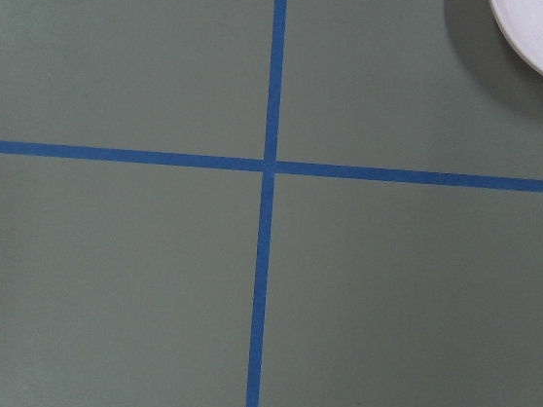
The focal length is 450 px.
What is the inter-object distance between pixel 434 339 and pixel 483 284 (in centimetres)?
5.7

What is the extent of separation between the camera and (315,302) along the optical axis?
0.35 m

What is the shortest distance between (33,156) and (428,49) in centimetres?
32.0

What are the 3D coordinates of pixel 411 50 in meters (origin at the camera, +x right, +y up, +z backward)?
(0.109, 0.120, -0.353)

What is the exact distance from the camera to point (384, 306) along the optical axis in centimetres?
35.1

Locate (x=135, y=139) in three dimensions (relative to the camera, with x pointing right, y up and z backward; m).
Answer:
(-0.106, 0.050, -0.354)

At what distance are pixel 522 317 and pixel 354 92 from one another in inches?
8.61

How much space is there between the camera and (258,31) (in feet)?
1.16

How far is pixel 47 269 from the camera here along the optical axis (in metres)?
0.35

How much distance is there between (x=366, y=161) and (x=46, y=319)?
0.915 ft

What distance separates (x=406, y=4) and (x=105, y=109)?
0.817ft

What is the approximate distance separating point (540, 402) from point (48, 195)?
1.368ft

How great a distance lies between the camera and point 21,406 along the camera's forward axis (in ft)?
1.15

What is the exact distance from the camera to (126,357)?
13.85 inches

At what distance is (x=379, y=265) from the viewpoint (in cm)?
35.1

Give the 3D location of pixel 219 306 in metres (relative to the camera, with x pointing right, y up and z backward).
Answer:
(-0.041, -0.080, -0.352)

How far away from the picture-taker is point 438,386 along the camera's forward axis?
0.35m

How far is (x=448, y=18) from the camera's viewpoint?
1.156 ft
